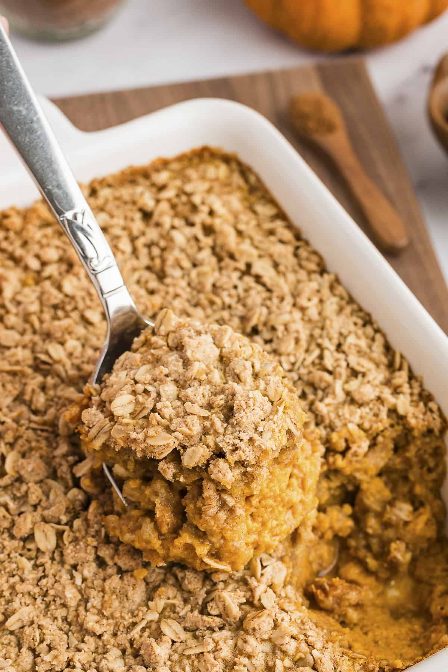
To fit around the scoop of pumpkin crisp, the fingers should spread eight centimetres.
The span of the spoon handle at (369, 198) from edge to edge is one centimetre.
